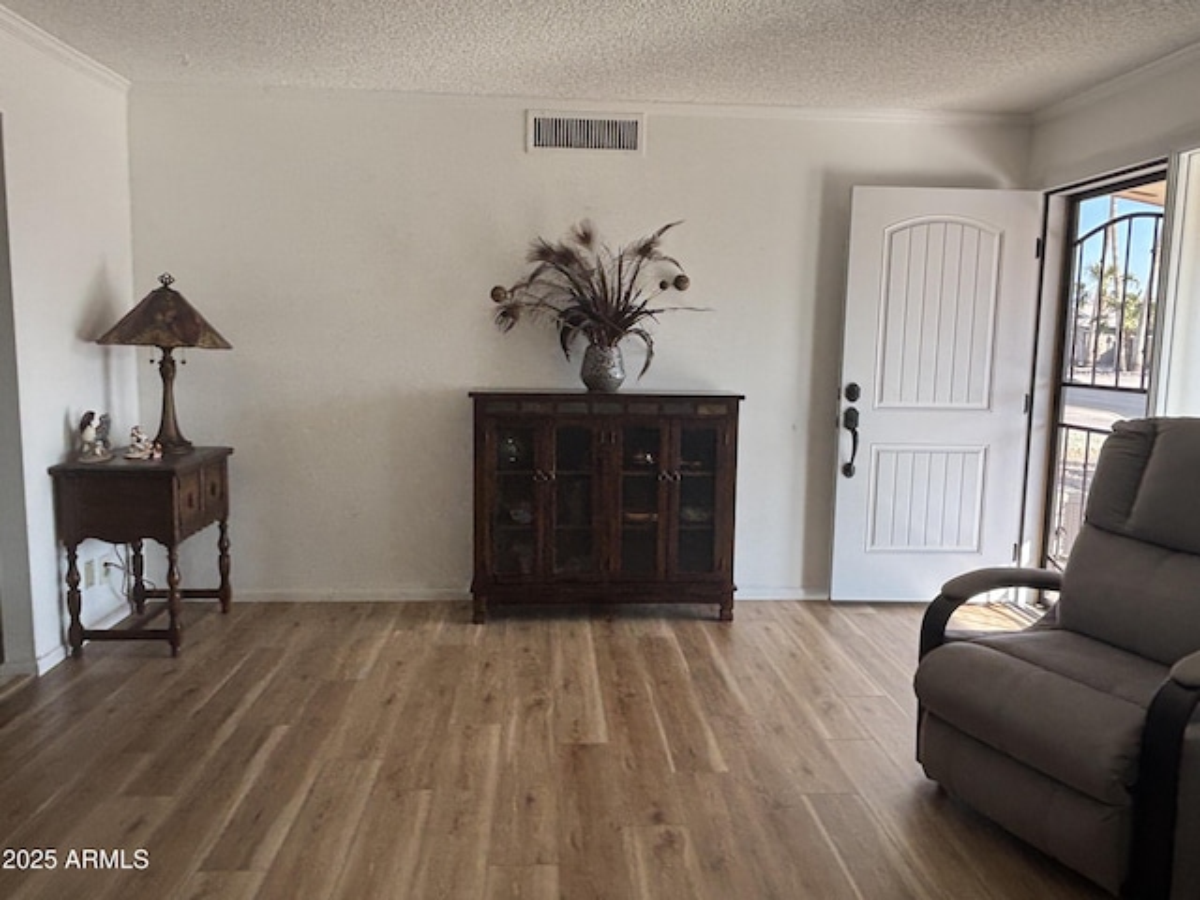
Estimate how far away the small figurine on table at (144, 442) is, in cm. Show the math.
Endpoints: (125, 455), (162, 455)
True size: about 15.7 cm
Size in pixels = 162 - 125 = 37 px
Focal length: about 900 px
Depth = focal length * true size / size in pixels = 900 * 15.7 / 37 = 381.9 cm
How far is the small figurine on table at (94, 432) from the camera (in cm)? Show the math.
Endpoints: (94, 410), (94, 460)
True size: about 20.5 cm
Size in pixels = 460 - 410 = 50 px
Depth = focal length * true size / size in pixels = 900 * 20.5 / 50 = 369.0 cm
